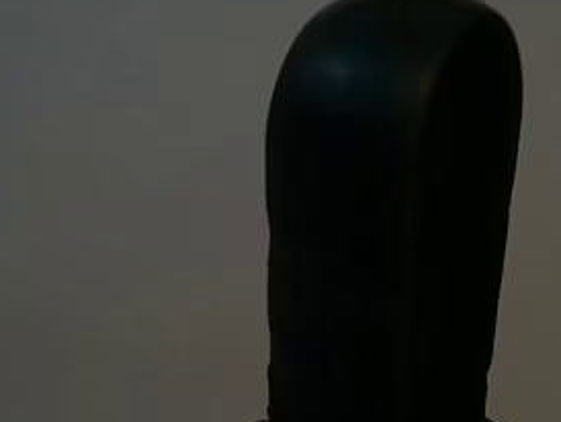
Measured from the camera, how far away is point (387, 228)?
0.207 ft

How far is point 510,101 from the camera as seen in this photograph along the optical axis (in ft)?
0.223

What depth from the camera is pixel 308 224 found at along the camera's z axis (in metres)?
0.066

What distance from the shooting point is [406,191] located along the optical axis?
0.063m

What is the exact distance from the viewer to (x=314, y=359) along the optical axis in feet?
0.219

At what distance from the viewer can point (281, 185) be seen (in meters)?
0.068

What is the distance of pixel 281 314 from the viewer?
69 millimetres

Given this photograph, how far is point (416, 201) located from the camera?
0.063m
